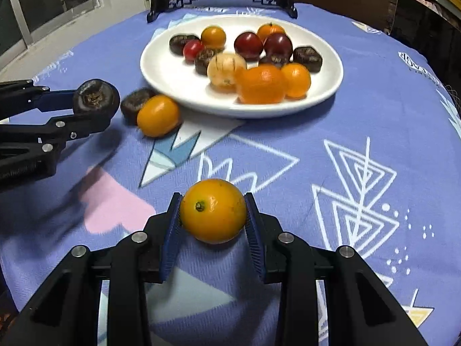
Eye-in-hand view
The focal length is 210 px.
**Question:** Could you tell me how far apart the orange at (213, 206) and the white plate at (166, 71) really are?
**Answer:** roughly 20.4 cm

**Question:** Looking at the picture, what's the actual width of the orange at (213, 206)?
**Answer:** roughly 3.4 cm

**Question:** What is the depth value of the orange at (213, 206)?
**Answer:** roughly 9.4 cm

